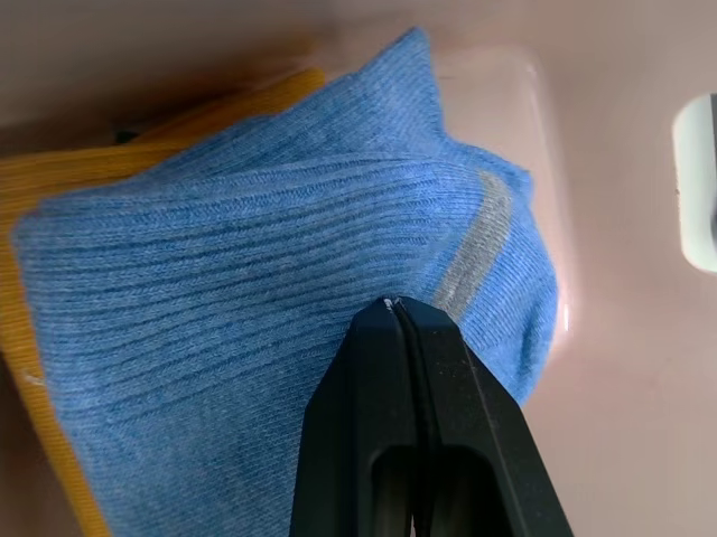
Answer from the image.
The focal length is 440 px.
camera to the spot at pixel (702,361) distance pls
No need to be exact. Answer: 7 in
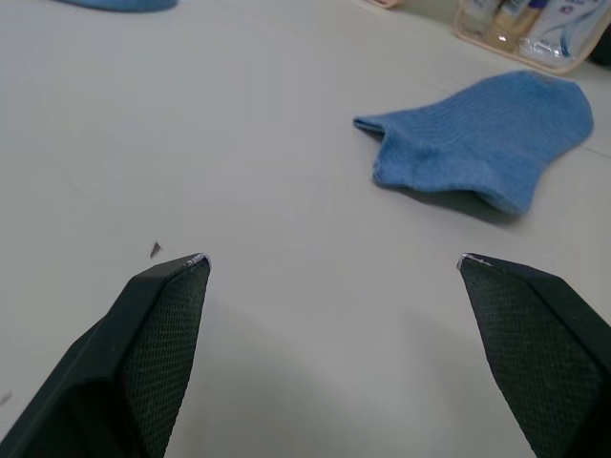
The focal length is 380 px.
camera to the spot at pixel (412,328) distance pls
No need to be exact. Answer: 5 in
